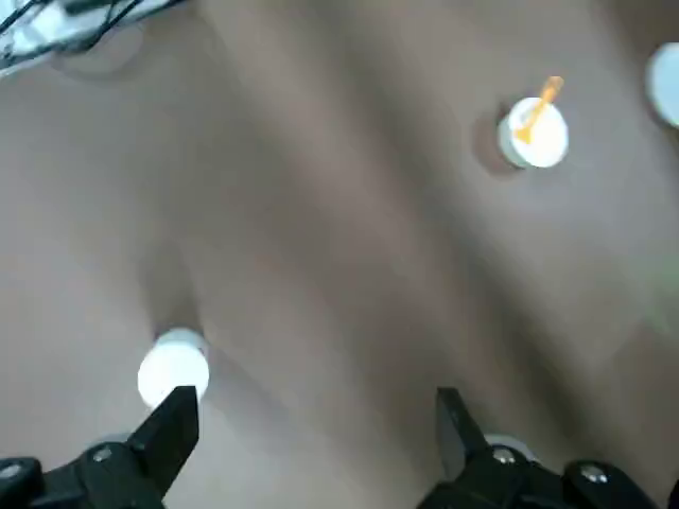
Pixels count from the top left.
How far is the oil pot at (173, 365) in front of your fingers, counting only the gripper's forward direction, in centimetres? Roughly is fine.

about 22 cm

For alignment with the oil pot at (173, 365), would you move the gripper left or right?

left

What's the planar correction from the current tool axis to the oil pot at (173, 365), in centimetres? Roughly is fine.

left: 15 cm, then down: 8 cm

